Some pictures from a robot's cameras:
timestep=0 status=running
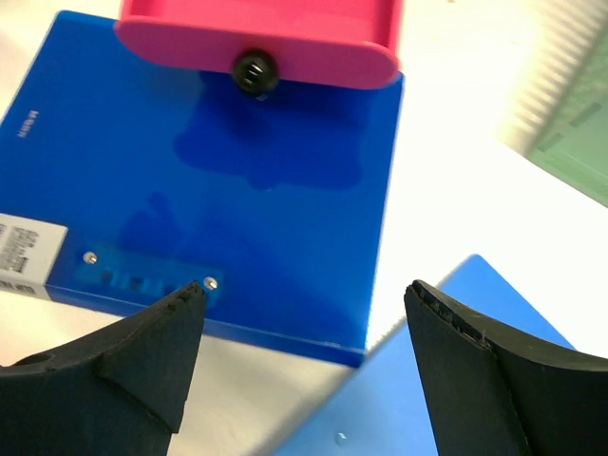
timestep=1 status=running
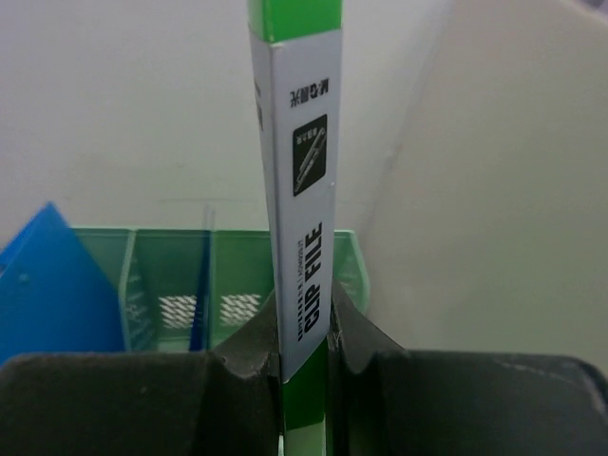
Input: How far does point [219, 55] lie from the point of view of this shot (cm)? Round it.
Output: 43
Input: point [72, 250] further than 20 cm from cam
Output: Yep.
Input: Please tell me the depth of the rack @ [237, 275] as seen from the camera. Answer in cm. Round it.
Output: 46
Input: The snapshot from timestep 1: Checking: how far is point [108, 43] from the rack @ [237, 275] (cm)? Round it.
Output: 30
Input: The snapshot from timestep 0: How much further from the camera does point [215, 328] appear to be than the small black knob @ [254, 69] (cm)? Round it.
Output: 3
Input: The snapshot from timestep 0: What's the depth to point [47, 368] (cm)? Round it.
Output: 7
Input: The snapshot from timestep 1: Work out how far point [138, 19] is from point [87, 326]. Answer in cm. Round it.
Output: 33
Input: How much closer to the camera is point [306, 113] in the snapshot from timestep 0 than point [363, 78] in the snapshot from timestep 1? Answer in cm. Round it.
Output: 18
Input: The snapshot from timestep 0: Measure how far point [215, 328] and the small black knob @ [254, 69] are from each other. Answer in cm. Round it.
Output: 17
